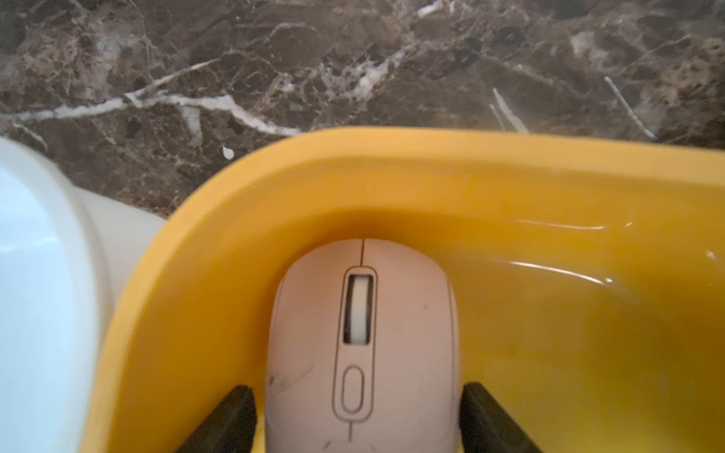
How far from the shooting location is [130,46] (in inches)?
5.84

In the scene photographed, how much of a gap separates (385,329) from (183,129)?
0.405 ft

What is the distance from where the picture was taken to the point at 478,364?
0.109 metres

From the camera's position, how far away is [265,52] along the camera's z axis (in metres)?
0.140

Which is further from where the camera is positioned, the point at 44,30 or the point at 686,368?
the point at 44,30

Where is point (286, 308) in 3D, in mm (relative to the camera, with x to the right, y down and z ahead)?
(-22, 22, 89)

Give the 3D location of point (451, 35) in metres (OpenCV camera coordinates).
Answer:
(0.037, -0.074, 0.131)

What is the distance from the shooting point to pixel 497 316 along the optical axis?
0.110 meters

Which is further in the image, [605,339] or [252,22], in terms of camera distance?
[252,22]

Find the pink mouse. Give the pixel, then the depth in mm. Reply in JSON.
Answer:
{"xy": [361, 361], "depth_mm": 82}

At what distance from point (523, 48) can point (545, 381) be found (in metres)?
0.118

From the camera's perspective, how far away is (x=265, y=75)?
13.8cm

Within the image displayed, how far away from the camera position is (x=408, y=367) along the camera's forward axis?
0.082 meters

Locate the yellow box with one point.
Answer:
[540,159]

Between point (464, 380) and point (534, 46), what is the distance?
0.123 m

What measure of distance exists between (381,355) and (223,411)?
4.3cm

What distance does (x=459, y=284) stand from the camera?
113mm

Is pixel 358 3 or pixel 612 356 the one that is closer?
pixel 612 356

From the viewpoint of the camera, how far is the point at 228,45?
0.467 feet
